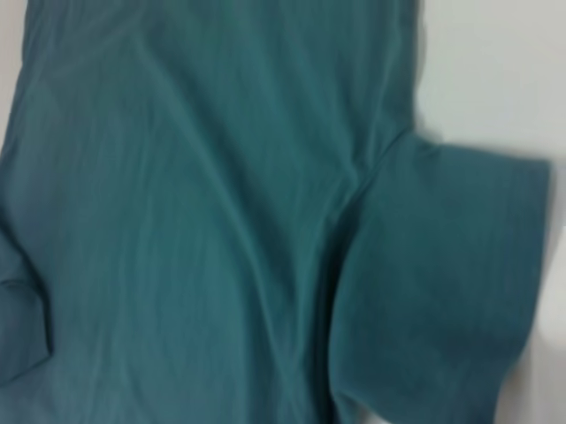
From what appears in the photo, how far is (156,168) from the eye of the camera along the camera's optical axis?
0.427 m

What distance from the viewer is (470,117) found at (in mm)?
270

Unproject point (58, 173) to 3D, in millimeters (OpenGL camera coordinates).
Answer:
(-225, 40, -529)

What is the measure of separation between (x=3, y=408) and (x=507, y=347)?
44.9 centimetres

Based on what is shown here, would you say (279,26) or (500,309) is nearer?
(500,309)

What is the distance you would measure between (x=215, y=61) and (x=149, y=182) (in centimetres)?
10.8

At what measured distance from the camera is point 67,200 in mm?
505

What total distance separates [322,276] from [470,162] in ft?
0.326

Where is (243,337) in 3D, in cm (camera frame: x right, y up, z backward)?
(-2.7, -7.5, -32.6)

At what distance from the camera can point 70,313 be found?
0.457 m

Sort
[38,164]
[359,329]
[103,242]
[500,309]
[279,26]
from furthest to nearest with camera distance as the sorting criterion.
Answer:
[38,164], [103,242], [279,26], [359,329], [500,309]

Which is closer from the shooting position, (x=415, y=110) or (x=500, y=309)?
(x=500, y=309)

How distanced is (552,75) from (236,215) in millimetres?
200

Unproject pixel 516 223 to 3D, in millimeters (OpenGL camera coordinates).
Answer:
(103, -4, -244)

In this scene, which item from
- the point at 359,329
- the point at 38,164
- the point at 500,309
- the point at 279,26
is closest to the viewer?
the point at 500,309

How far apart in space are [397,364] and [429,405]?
0.077ft

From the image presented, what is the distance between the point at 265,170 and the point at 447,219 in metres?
0.129

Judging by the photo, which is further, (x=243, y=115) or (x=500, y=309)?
(x=243, y=115)

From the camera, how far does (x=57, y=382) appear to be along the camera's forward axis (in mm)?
444

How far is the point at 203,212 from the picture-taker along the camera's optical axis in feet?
1.242

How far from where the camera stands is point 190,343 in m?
0.356

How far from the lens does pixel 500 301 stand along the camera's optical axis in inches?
9.45

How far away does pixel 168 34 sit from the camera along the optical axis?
18.11 inches
